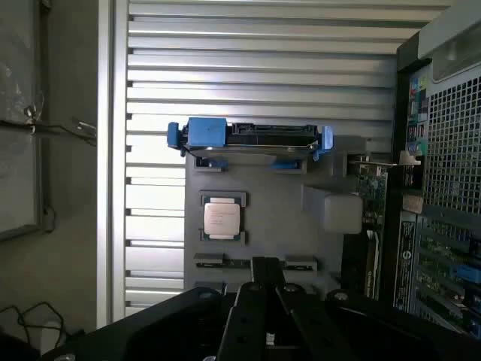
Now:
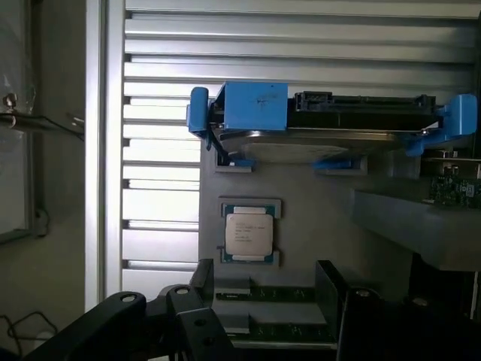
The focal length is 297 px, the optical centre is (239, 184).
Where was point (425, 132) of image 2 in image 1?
[311, 147]
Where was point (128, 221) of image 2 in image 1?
[130, 210]
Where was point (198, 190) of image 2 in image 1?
[184, 185]
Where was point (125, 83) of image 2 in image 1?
[128, 103]
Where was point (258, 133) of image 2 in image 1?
[211, 147]
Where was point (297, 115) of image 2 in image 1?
[232, 137]
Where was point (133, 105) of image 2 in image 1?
[134, 120]
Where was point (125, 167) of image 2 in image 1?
[127, 168]
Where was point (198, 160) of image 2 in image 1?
[183, 162]
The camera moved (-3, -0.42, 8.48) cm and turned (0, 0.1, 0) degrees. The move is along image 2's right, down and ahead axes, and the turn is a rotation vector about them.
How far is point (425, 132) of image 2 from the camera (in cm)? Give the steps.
In image 1: (311, 147)
Lens distortion: small
Corrected for the turn = (311, 147) rotated by (0, -0.1, 0) degrees = (310, 147)
Parallax in x = 310 - 425 = -115 px
Pixels from centre = 310 - 239 = 71 px
Depth = (focal length × move right - pixels from centre × move ahead) / parallax = (297 × (-3) - 71 × 8.48) / (-115) = (-891 - 602.08) / (-115) = -1493.08 / (-115) = 13.0 cm
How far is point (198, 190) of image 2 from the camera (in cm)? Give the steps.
In image 1: (184, 185)
Lens distortion: small
Corrected for the turn = (184, 185) rotated by (0, -0.1, 0) degrees = (183, 185)
Parallax in x = 183 - 198 = -15 px
Pixels from centre = 183 - 239 = -56 px
Depth = (focal length × move right - pixels from centre × move ahead) / parallax = (297 × (-3) - (-56) × 8.48) / (-15) = (-891 - (-474.88)) / (-15) = -416.12 / (-15) = 27.7 cm
